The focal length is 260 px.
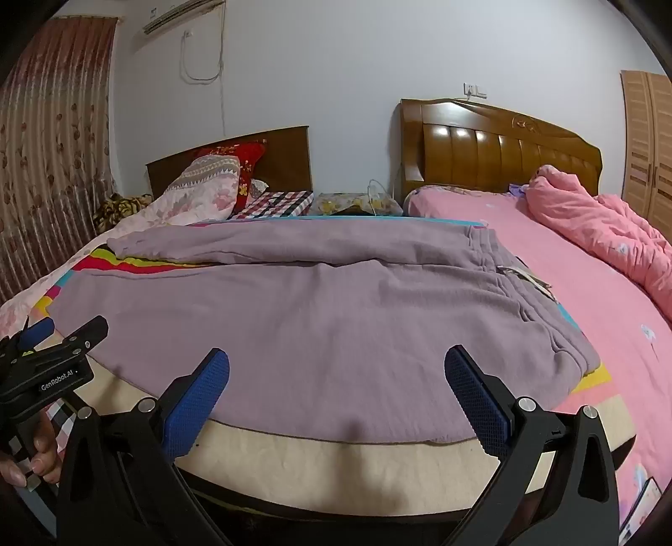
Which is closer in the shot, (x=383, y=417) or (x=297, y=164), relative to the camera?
(x=383, y=417)

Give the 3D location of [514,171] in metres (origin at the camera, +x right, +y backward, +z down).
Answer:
(1.181, -1.320, -0.718)

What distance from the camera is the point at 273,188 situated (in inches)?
68.65

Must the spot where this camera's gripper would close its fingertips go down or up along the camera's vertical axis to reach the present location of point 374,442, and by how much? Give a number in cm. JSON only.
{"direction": "down", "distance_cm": 7.9}

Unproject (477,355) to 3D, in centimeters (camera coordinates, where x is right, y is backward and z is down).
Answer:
(13.0, -20.7, 7.1)

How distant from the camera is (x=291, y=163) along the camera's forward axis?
5.409ft

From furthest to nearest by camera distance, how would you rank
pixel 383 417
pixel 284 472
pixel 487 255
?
pixel 487 255
pixel 383 417
pixel 284 472

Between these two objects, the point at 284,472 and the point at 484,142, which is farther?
the point at 484,142

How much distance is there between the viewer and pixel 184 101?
1.429 m

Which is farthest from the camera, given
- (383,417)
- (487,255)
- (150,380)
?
(487,255)

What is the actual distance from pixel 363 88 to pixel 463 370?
1.814 m

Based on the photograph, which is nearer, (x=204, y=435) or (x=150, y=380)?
(x=204, y=435)

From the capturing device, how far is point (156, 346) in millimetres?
241

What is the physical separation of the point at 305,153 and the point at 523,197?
1450 millimetres

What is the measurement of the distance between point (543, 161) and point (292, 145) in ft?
5.848

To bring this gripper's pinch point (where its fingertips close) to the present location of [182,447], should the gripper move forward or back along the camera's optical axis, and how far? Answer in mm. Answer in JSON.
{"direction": "back", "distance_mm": 71}

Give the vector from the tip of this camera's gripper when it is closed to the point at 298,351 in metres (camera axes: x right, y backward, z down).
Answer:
(-0.038, -0.108, 0.032)

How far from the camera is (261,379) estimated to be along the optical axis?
0.687 feet

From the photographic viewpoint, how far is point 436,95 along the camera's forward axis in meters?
1.319

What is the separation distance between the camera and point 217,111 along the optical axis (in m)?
1.489

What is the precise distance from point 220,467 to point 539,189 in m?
1.401

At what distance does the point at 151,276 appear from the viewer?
0.386m

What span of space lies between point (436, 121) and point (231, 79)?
1.472m

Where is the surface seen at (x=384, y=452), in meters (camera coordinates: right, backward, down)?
(0.033, -0.149, 0.121)

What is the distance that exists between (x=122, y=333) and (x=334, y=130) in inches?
66.21

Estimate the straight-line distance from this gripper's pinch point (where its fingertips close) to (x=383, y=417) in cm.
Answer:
8.5

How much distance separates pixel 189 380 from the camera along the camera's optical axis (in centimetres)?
7.5
